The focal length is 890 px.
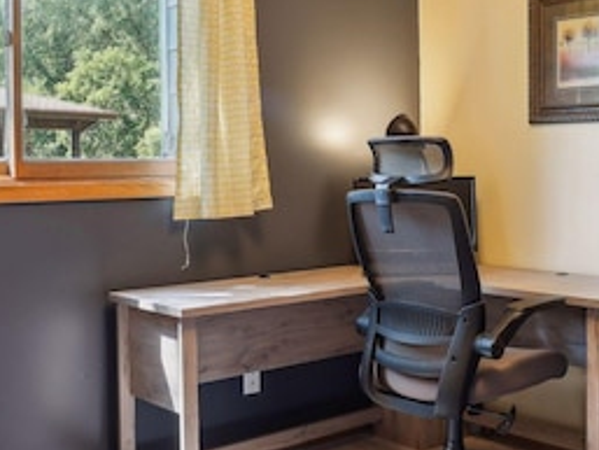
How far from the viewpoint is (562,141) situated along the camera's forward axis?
11.3 ft

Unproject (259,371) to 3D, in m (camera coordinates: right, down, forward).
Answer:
(-0.14, 0.53, 3.34)

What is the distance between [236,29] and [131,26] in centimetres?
38

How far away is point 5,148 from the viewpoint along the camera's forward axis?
3022 mm

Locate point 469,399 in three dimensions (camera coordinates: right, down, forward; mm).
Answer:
(514, 522, 2678)

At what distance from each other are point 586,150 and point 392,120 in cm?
86

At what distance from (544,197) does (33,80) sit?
6.49ft

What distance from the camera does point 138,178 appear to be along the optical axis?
3296mm

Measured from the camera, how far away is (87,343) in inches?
124

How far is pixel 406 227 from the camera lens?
264cm

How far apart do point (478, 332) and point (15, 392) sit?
4.92 ft

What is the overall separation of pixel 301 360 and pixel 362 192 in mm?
848

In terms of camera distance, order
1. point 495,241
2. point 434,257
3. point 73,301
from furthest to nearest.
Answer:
1. point 495,241
2. point 73,301
3. point 434,257

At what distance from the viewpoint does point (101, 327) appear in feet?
10.4

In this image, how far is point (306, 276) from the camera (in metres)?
3.50

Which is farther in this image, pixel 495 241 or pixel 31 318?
pixel 495 241

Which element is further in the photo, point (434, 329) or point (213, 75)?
point (213, 75)

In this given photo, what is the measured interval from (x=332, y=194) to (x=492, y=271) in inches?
29.6

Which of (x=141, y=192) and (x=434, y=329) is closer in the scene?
(x=434, y=329)

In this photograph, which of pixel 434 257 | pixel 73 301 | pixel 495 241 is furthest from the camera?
pixel 495 241

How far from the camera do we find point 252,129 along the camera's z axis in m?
3.37

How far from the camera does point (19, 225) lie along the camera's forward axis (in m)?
2.99

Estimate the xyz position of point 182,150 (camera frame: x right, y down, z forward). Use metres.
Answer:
(-0.41, -0.27, 3.23)
